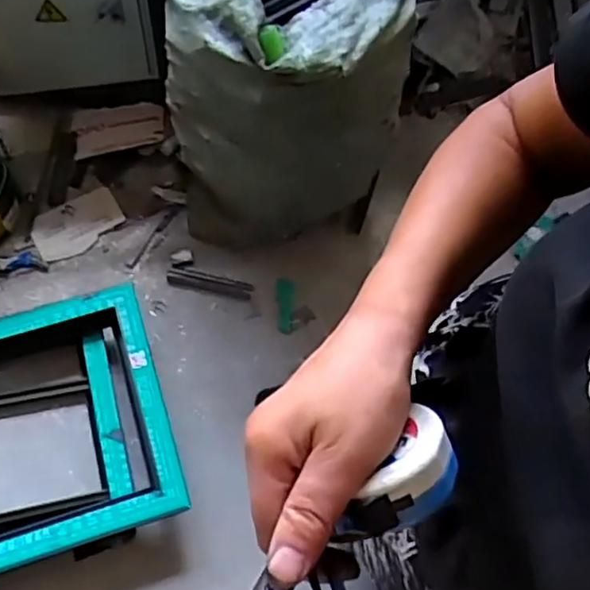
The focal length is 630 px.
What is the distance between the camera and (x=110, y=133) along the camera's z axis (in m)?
1.61

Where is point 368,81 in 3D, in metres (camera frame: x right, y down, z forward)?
(0.123, -0.362, 1.070)

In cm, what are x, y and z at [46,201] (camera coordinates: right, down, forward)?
(-64.3, -24.2, 159.6)

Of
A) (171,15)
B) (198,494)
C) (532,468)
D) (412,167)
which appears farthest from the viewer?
(412,167)

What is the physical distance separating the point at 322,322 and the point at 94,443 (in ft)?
1.91

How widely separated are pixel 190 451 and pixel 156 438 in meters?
0.15

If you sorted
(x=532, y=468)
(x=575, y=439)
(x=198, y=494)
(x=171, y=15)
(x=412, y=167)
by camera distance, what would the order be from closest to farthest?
1. (x=575, y=439)
2. (x=532, y=468)
3. (x=171, y=15)
4. (x=198, y=494)
5. (x=412, y=167)

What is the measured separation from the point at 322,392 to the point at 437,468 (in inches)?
2.32

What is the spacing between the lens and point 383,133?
3.997ft

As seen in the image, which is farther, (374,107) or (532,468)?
(374,107)

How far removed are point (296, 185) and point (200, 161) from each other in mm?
198

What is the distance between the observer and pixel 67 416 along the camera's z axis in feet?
4.58

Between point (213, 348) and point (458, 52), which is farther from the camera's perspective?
point (458, 52)

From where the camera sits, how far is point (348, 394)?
28.8 centimetres

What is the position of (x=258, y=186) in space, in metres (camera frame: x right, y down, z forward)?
(-0.074, -0.219, 1.265)

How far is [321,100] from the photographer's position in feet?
3.45

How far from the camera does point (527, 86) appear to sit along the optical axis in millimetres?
404

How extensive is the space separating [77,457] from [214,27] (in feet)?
3.04

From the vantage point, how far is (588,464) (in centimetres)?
24.6

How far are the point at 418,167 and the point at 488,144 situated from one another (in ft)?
4.00

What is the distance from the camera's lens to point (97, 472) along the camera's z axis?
134.3cm

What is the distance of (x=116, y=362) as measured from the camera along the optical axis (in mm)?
1466

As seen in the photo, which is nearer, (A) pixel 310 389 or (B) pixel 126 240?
(A) pixel 310 389
